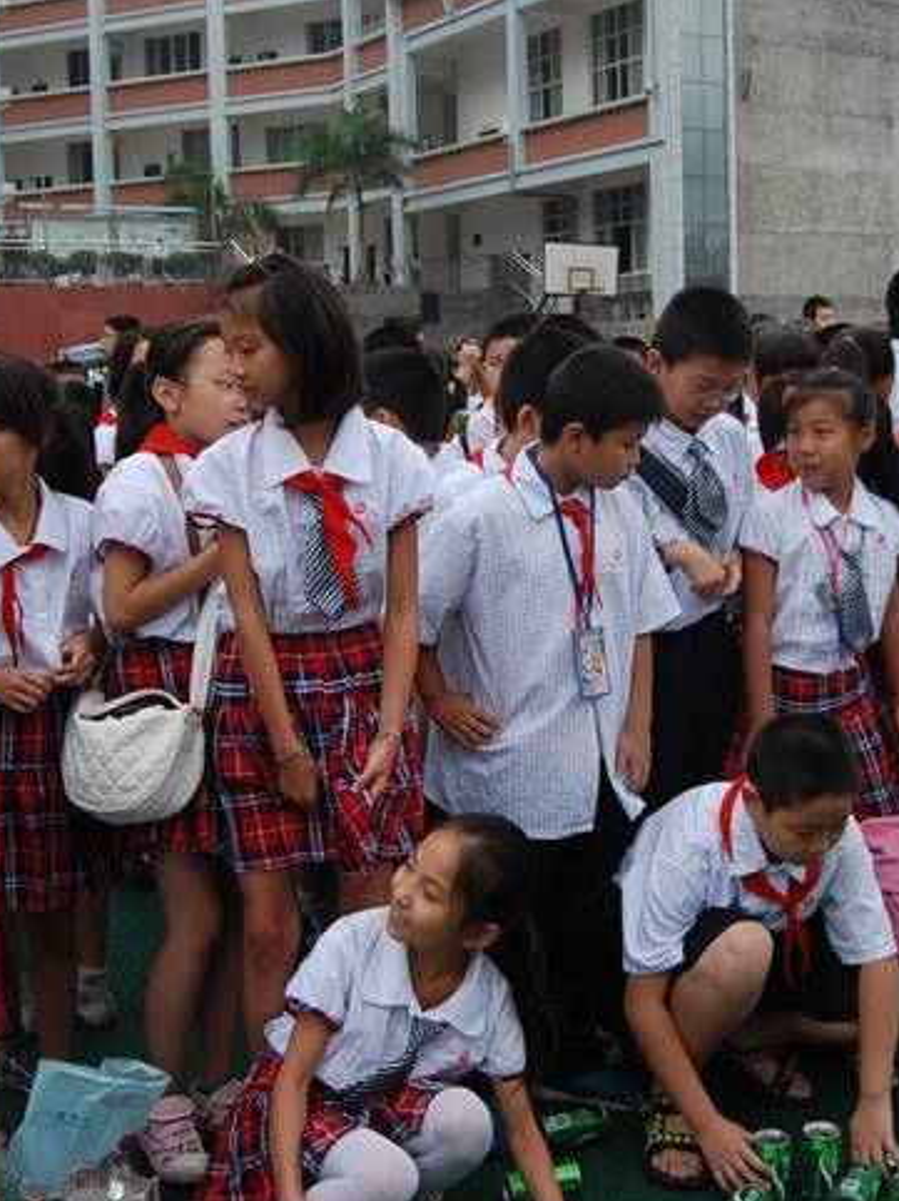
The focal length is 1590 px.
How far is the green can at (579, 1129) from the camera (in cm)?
346.3
